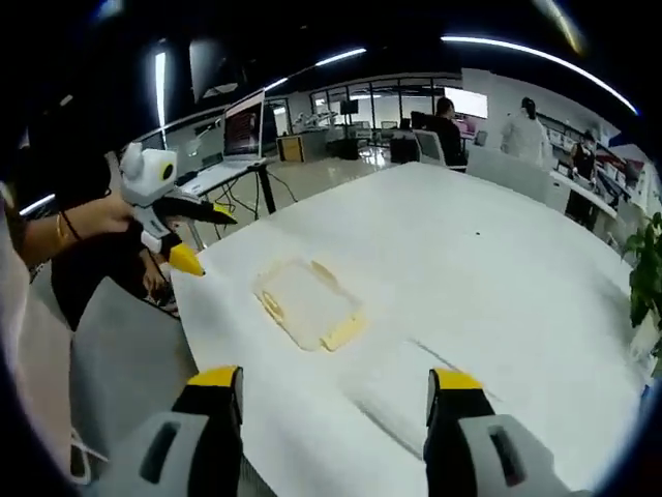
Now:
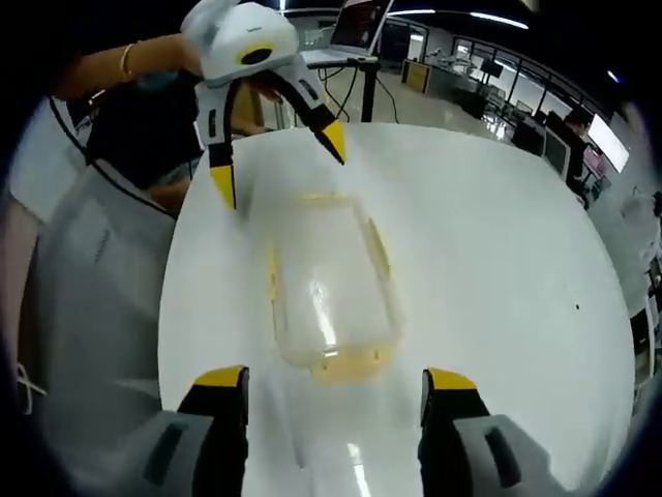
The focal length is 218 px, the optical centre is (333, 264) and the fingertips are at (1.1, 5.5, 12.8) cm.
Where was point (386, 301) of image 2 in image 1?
[343, 295]
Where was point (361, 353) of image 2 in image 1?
[345, 322]
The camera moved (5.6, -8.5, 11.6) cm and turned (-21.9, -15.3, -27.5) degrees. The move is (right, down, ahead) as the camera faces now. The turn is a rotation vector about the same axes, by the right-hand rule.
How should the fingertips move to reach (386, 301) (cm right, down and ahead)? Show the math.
In image 1: (343, 295)
Lens distortion: small
With the camera's turn undone = (343, 295) rotated by (21.9, 15.3, 27.5) degrees = (406, 229)
Parallax in y = 229 − 301 = -72 px
Pixels from centre = 229 − 264 = -35 px
Depth = (focal length × move down − pixels from centre × move ahead) / parallax = (218 × (-8.5) − (-35) × 11.6) / (-72) = (-1853 − (-406)) / (-72) = -1447 / (-72) = 20.1 cm
Right of the camera ≈ 5.0 cm
Down from the camera ≈ 3.5 cm
From the fingertips = (right, down, depth) − fingertips = (5.0, 3.5, 20.1) − (1.1, 5.5, 12.8) = (3.9, -2.0, 7.3) cm
Would the fingertips close on that exact spot? no
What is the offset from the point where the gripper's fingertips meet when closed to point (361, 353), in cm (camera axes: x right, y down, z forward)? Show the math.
In image 1: (345, 322)
Lens distortion: small
With the camera's turn undone = (345, 322) rotated by (21.9, 15.3, 27.5) degrees = (394, 254)
Parallax in y = 254 − 353 = -99 px
Pixels from centre = 254 − 264 = -10 px
Depth = (focal length × move down − pixels from centre × move ahead) / parallax = (218 × (-8.5) − (-10) × 11.6) / (-99) = (-1853 − (-116)) / (-99) = -1737 / (-99) = 17.5 cm
Right of the camera ≈ 2.4 cm
Down from the camera ≈ 7.6 cm
From the fingertips = (right, down, depth) − fingertips = (2.4, 7.6, 17.5) − (1.1, 5.5, 12.8) = (1.3, 2.1, 4.7) cm
Would the fingertips close on that exact spot? no
